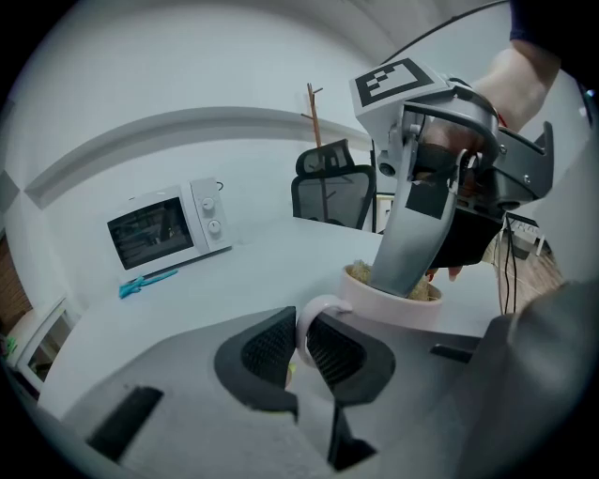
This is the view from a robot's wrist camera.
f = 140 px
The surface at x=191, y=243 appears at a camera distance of 15.4 in.
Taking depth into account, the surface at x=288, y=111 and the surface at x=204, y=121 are 22.2 in apart.
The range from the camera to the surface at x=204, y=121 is 24.8 in.
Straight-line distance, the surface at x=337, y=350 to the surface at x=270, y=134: 46.9 in.
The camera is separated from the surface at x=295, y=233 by 21.9 in.
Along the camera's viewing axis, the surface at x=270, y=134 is 34.9 in out.
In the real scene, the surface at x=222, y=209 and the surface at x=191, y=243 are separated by 5.8 in, point to point.
